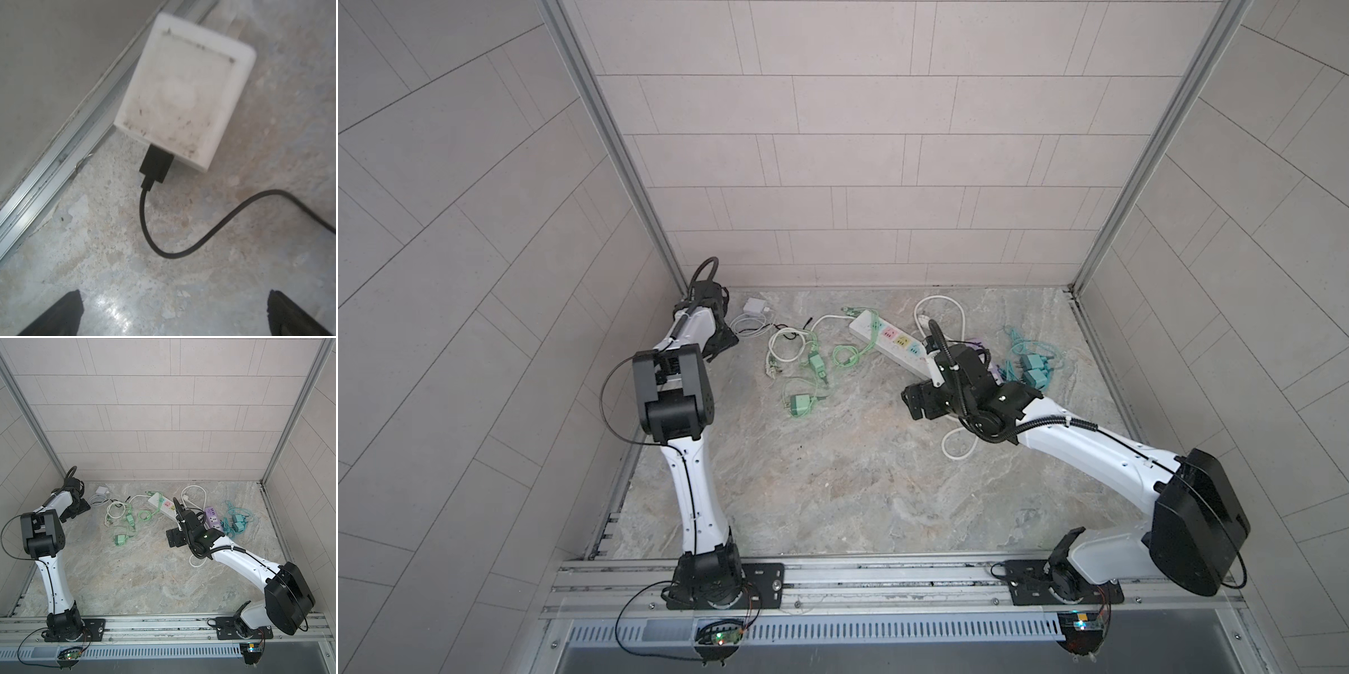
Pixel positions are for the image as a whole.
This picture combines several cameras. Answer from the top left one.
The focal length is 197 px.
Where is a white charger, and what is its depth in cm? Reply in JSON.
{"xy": [185, 92], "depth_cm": 9.5}
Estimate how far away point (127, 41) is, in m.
0.177
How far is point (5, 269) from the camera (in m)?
0.145
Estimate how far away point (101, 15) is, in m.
0.146
